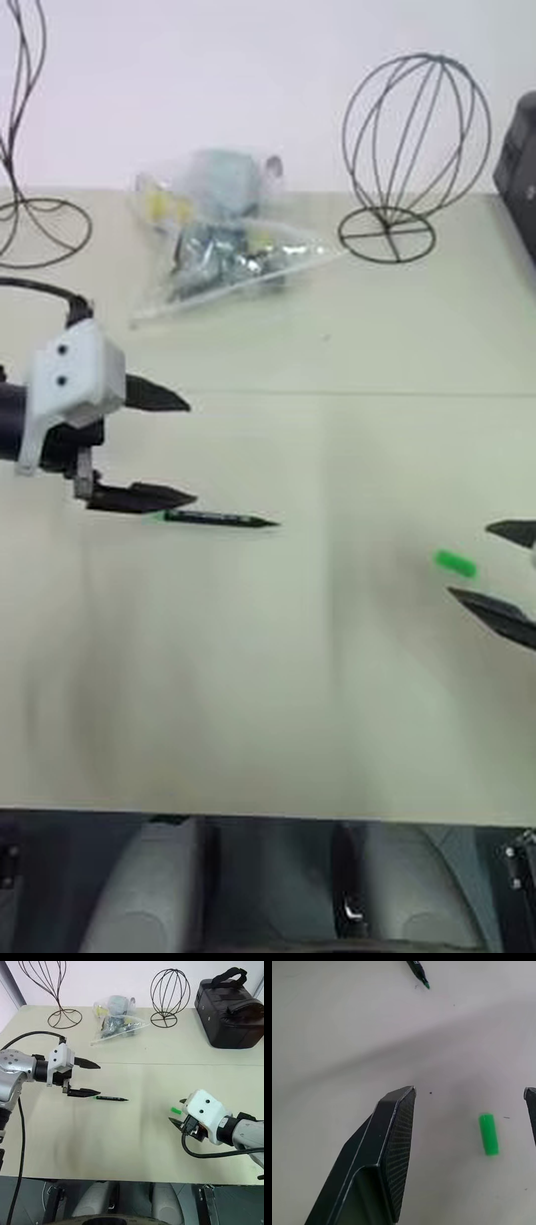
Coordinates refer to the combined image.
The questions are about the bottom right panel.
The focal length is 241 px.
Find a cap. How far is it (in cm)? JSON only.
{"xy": [488, 1133], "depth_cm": 17.4}
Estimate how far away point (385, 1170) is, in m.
0.061
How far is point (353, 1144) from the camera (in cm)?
6.4
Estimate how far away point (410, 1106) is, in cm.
9.3
